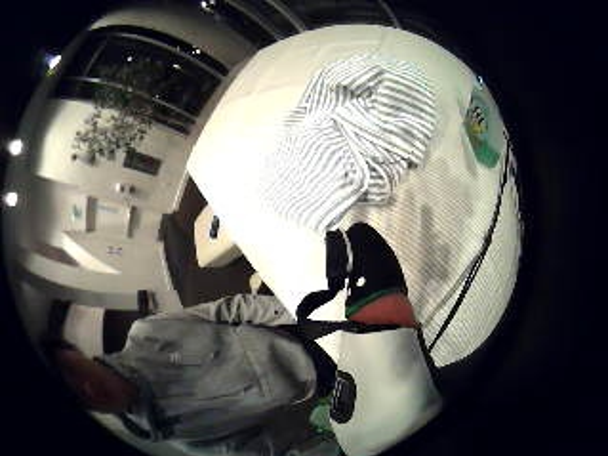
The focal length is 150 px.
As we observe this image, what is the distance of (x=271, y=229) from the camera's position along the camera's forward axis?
0.259 metres

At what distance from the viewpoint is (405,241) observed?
16.2 centimetres

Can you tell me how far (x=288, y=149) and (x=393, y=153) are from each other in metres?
0.167

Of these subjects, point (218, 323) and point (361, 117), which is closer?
point (361, 117)

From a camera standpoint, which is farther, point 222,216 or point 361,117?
point 222,216

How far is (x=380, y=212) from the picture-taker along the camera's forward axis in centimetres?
18.2

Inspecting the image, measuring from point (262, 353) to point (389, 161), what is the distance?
443mm

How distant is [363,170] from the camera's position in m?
0.175

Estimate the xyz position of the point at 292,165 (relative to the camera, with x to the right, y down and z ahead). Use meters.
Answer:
(-0.016, -0.105, 0.233)

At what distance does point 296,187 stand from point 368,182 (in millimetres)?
105

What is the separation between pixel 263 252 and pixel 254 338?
255 mm

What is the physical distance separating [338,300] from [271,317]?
0.973 ft

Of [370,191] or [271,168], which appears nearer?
[370,191]

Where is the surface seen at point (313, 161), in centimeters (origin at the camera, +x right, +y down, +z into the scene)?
(1.7, -9.9, 21.0)

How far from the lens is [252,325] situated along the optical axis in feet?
1.196

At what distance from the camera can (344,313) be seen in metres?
0.182

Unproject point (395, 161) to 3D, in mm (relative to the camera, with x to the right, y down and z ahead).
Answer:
(117, -79, 162)

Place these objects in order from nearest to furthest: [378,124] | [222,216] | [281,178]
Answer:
[378,124] < [281,178] < [222,216]

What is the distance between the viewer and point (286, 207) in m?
0.234

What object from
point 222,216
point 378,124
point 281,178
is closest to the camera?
point 378,124

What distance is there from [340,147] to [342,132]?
0.097 ft

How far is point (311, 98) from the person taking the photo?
0.727 ft

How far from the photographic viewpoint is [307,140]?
0.216 meters
